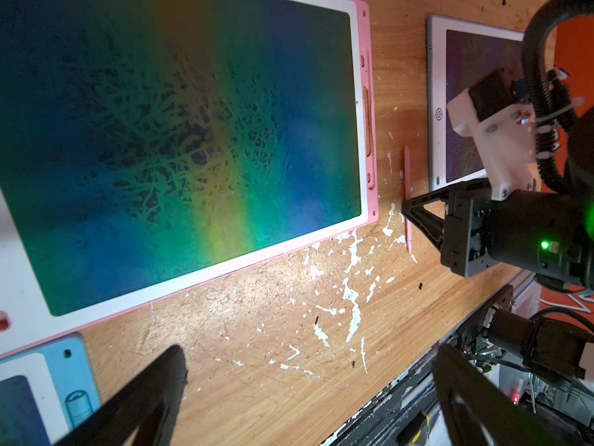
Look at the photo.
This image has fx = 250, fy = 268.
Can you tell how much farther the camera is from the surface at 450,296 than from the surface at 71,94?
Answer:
9.6 inches
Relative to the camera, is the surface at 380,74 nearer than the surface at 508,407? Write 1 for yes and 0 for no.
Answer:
0
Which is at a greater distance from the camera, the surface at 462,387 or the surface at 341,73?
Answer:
The surface at 341,73
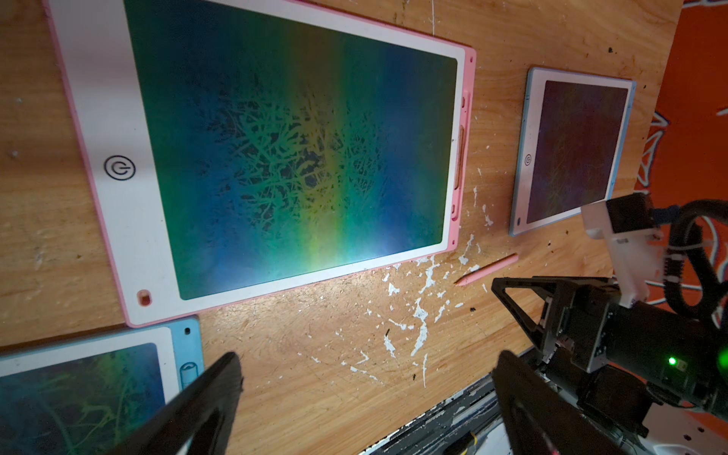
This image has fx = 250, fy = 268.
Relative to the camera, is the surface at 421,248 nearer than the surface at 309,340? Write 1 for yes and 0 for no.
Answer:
0
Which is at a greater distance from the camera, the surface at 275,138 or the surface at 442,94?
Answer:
The surface at 442,94
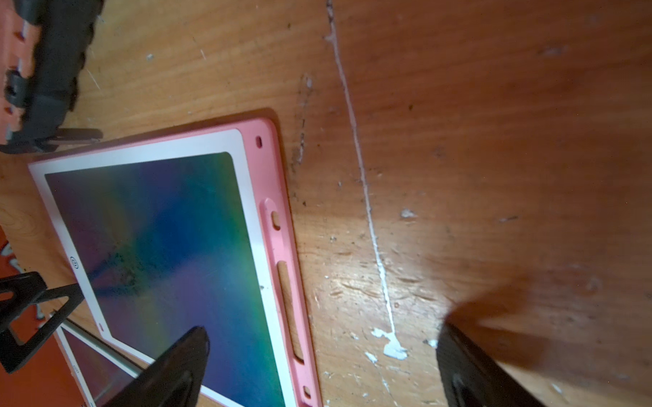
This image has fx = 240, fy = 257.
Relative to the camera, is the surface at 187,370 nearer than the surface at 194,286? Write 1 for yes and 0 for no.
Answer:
1
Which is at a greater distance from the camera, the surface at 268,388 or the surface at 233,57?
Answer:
The surface at 268,388
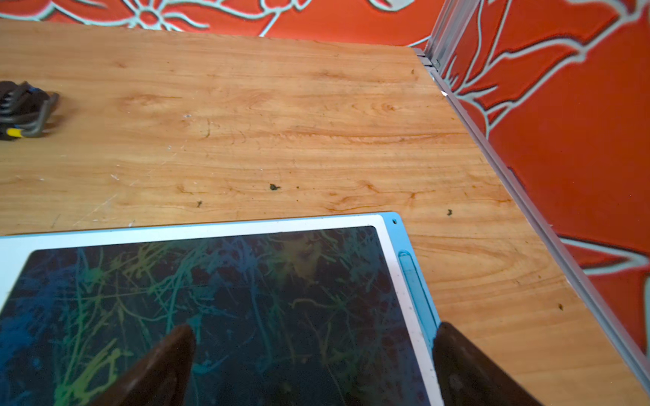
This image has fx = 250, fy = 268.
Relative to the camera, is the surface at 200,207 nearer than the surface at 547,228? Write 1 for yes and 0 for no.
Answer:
1
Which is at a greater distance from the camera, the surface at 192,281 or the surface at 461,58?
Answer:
The surface at 461,58
